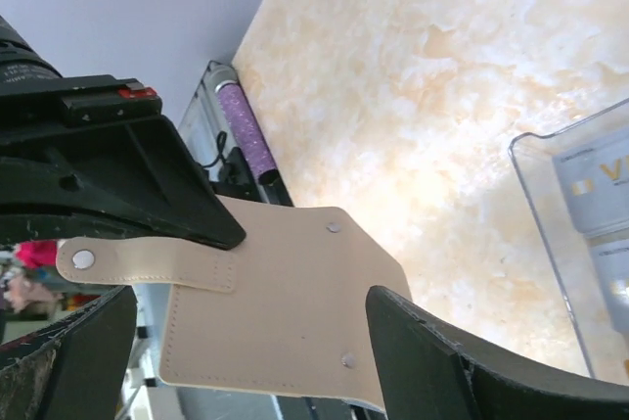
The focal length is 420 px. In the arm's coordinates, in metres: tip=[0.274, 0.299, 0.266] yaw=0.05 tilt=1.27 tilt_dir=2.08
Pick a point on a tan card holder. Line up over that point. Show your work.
Tan card holder: at (266, 331)
Going straight down, the gripper lands at: (552, 298)
Offset right in the picture ≈ -0.024 m
Offset up in the picture ≈ -0.015 m
Picture right, in the arm's axes = (cos(yaw), sin(yaw)) = (cos(0.05), sin(0.05)) = (0.999, 0.050)
Picture up, in the arm's axes = (-sin(yaw), cos(yaw)) = (-0.050, 0.999)
Move = offset right · picture right + offset up · picture up = -0.024 · (0.999, 0.050) + (-0.015) · (-0.050, 0.999) = (-0.023, -0.016) m
Goal = tip + move = (0.274, 0.299) + (-0.023, -0.016) = (0.251, 0.283) m
Distance to move = √((-0.023)² + (-0.016)²) = 0.028 m
Already lined up (within 0.02 m)? 0.028 ≥ 0.02, so no
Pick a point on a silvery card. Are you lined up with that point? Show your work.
Silvery card: at (617, 171)
Going straight down, the gripper lands at: (552, 298)
Offset right in the picture ≈ 0.051 m
Offset up in the picture ≈ 0.077 m
Picture right, in the arm's axes = (cos(yaw), sin(yaw)) = (cos(0.05), sin(0.05)) = (0.999, 0.050)
Picture up, in the arm's axes = (-sin(yaw), cos(yaw)) = (-0.050, 0.999)
Move = offset right · picture right + offset up · picture up = 0.051 · (0.999, 0.050) + 0.077 · (-0.050, 0.999) = (0.047, 0.079) m
Goal = tip + move = (0.274, 0.299) + (0.047, 0.079) = (0.321, 0.378) m
Distance to move = √(0.047² + 0.079²) = 0.092 m
Lined up (within 0.02 m)? 0.092 ≥ 0.02, so no
